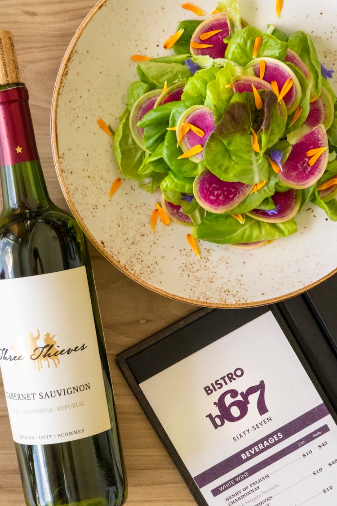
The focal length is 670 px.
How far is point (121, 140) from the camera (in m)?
0.50
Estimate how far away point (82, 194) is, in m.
0.49
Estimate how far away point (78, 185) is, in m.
0.49
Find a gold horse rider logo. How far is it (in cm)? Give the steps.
Pixel: (38, 349)
Opposite edges: (13, 342), (59, 357)
Size in the image = √((59 − 13)² + (357 − 342)²) = 48 px
Physical size ≈ 3.2 cm
Depth = focal length × physical size / size in the image = 670 × 3.2 / 48 = 44.7 cm
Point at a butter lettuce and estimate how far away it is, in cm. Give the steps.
Pixel: (239, 230)
Opposite edges: (194, 230), (296, 230)
Size in the image = 296 − 194 = 102 px
Physical size ≈ 7.6 cm
Depth = focal length × physical size / size in the image = 670 × 7.6 / 102 = 49.9 cm
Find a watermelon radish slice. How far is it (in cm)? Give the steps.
Pixel: (300, 160)
Opposite edges: (290, 187), (323, 126)
Size in the image = √((323 − 290)² + (187 − 126)²) = 69 px
Physical size ≈ 5.0 cm
Depth = focal length × physical size / size in the image = 670 × 5.0 / 69 = 48.6 cm
